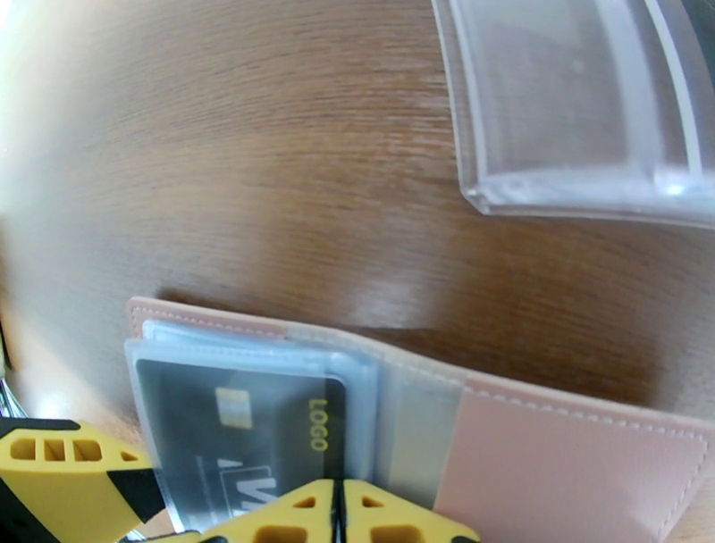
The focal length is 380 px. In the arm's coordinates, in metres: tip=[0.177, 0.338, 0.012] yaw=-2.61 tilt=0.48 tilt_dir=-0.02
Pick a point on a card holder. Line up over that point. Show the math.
Card holder: pixel (519, 461)
Where the gripper would land: (361, 480)
Offset right in the picture ≈ 0.037 m
Offset up in the picture ≈ 0.027 m
Picture right, in the arm's axes = (cos(yaw), sin(yaw)) = (cos(-2.61), sin(-2.61)) = (-0.862, -0.507)
Picture up, in the arm's axes = (-sin(yaw), cos(yaw)) = (0.507, -0.862)
Move = offset right * picture right + offset up * picture up = 0.037 * (-0.862, -0.507) + 0.027 * (0.507, -0.862) = (-0.018, -0.042) m
New position = tip + move = (0.177, 0.338) + (-0.018, -0.042) = (0.159, 0.296) m
Distance to move = sqrt((-0.018)^2 + (-0.042)^2) = 0.046 m
Lined up before moving (within 0.02 m)? 0.046 >= 0.02, so no
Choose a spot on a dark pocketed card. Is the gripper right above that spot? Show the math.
Dark pocketed card: pixel (241, 438)
Where the gripper would land: (361, 480)
Offset right in the picture ≈ -0.024 m
Offset up in the picture ≈ 0.018 m
Picture right, in the arm's axes = (cos(yaw), sin(yaw)) = (cos(-2.61), sin(-2.61)) = (-0.862, -0.507)
Picture up, in the arm's axes = (-sin(yaw), cos(yaw)) = (0.507, -0.862)
Move = offset right * picture right + offset up * picture up = -0.024 * (-0.862, -0.507) + 0.018 * (0.507, -0.862) = (0.030, -0.003) m
New position = tip + move = (0.177, 0.338) + (0.030, -0.003) = (0.207, 0.335) m
Distance to move = sqrt(0.030^2 + (-0.003)^2) = 0.030 m
Lined up (within 0.02 m)? 0.030 >= 0.02, so no
